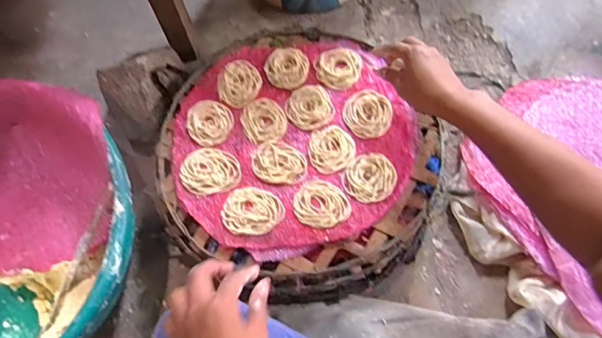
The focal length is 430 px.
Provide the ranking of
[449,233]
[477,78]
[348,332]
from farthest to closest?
[477,78] → [449,233] → [348,332]

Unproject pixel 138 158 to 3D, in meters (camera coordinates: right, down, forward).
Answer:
(-0.288, -0.019, 0.766)

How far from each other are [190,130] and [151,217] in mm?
174

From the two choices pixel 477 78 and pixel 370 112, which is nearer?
pixel 370 112

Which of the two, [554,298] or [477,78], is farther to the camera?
[477,78]

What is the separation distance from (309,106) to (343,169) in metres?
0.116

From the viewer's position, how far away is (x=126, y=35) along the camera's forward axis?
2.875 feet

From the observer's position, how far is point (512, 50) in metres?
0.839

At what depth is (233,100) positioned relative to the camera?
666 mm

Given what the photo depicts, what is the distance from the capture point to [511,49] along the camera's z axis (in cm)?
83.9

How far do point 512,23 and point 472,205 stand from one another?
0.416 metres

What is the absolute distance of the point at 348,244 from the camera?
56.4cm

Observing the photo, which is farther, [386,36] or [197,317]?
[386,36]

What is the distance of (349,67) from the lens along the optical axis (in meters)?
0.676

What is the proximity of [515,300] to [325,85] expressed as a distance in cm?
41.7

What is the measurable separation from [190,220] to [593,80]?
74.8cm

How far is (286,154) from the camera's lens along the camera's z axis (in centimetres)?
62.2

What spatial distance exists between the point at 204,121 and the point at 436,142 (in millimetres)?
339

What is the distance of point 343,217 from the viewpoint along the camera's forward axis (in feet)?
1.882

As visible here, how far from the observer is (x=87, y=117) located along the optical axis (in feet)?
1.878

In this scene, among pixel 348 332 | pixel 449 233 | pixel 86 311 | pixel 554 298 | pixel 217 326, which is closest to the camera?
pixel 217 326

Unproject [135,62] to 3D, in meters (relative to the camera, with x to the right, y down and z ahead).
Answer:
(-0.256, -0.164, 0.668)

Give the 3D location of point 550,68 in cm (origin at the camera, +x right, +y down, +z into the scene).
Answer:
(47.1, -18.9, 81.9)
